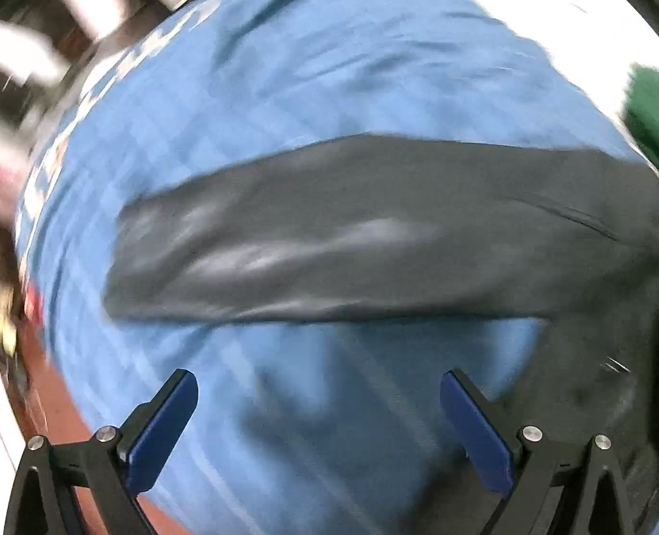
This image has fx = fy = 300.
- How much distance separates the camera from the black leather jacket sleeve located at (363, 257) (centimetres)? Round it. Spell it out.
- Fourteen centimetres
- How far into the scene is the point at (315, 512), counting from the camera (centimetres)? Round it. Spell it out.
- Twelve centimetres
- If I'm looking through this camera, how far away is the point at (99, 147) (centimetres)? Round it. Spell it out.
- Twenty centimetres
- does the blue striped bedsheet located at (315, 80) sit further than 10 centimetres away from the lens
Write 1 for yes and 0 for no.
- 1
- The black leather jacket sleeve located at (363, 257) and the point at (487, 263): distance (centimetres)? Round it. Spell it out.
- Six centimetres
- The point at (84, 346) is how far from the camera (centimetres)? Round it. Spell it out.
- Fifteen centimetres
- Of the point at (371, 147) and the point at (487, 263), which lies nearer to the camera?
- The point at (487, 263)
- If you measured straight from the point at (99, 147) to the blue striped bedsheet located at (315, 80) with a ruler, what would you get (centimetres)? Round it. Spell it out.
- Twenty-one centimetres
